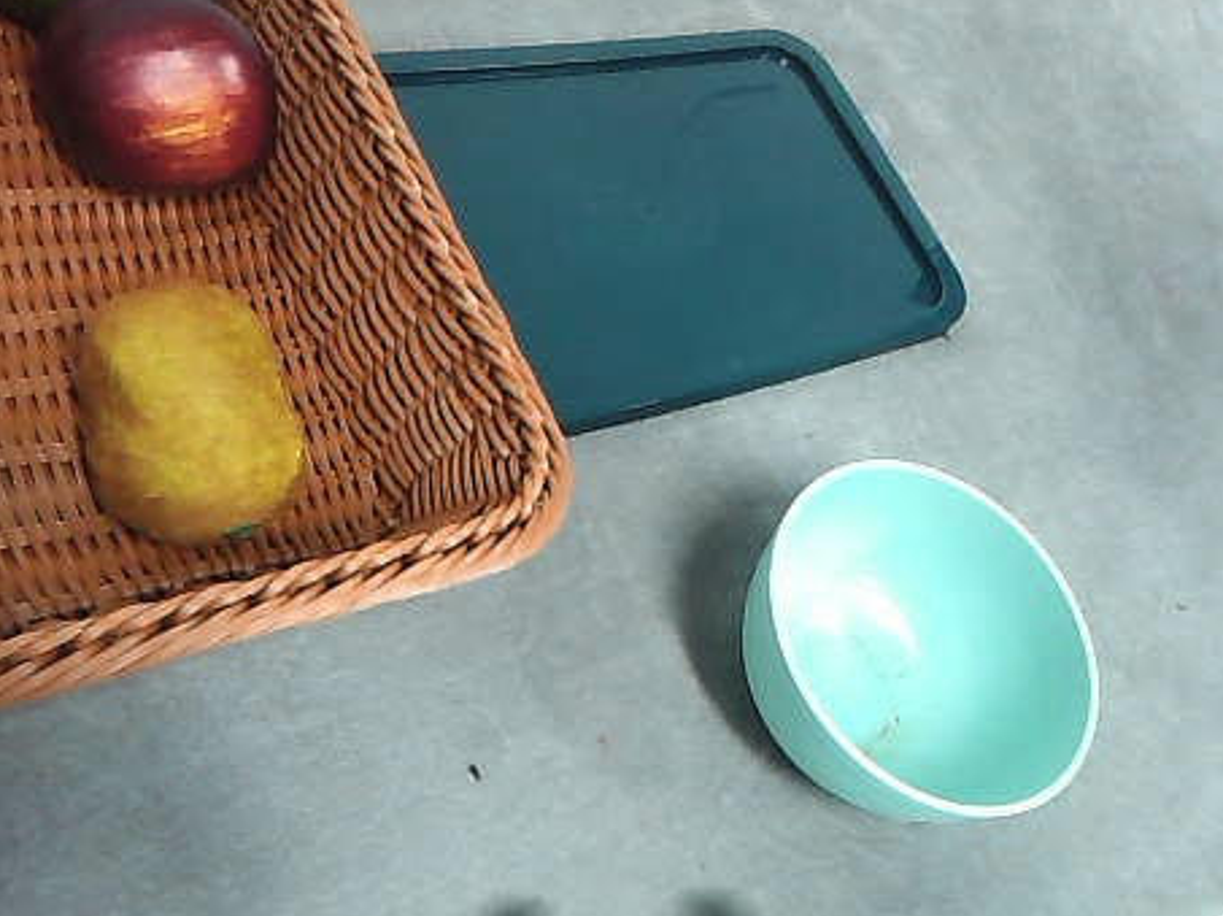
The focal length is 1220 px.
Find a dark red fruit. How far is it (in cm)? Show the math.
Position in the image: (163, 87)
Opposite edges: (39, 90), (274, 90)
Span in the image = 274 - 39 = 235 px
Physical span ≈ 6.8 cm
Depth = focal length × physical span / span in the image = 1220 × 6.8 / 235 = 35.3 cm
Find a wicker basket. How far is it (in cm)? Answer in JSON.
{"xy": [438, 498], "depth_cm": 35.8}
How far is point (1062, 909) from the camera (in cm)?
42.6
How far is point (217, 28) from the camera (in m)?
0.345
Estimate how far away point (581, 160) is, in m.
0.476
